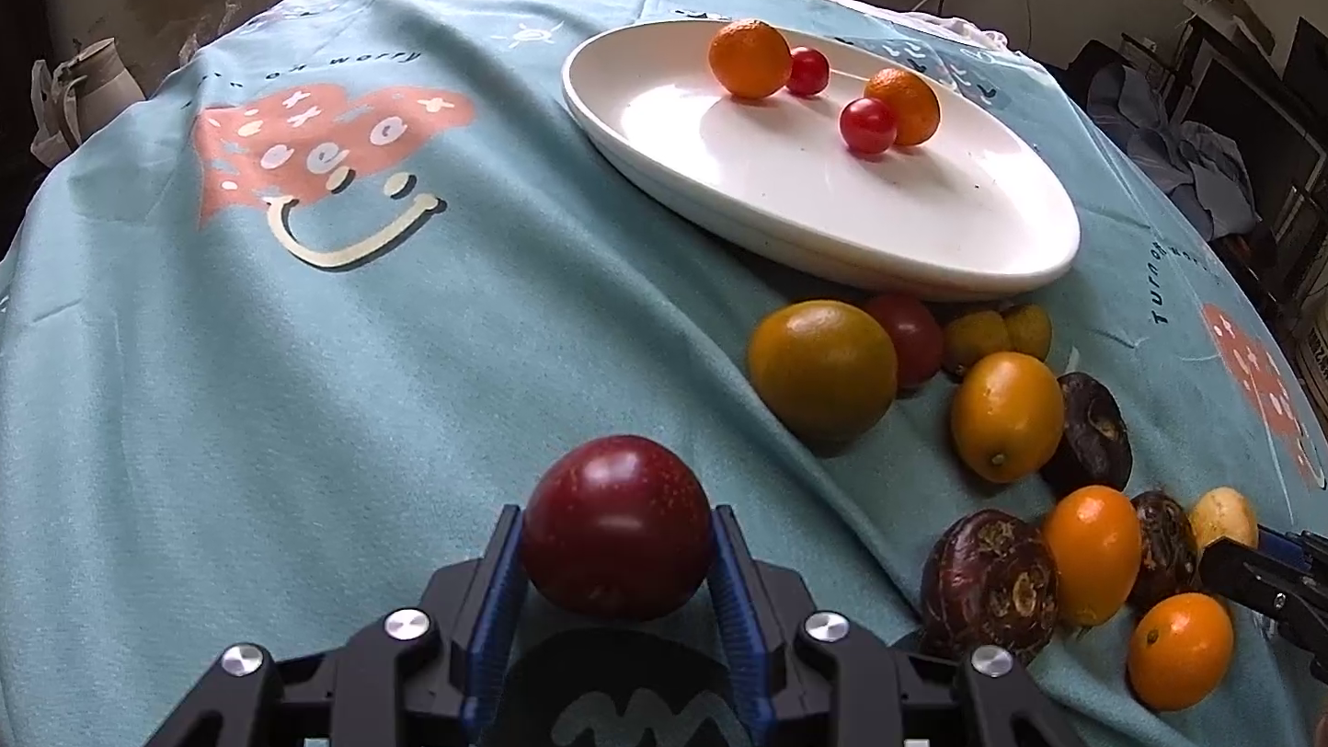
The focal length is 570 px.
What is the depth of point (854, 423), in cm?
13.7
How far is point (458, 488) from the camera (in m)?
0.133
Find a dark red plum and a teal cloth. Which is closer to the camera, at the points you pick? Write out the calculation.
Dark red plum: pixel (614, 523), depth ≈ 9.9 cm
Teal cloth: pixel (266, 379), depth ≈ 14.3 cm
Comparison: 9.9 < 14.3
Closer to the camera: dark red plum
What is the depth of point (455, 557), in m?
0.121
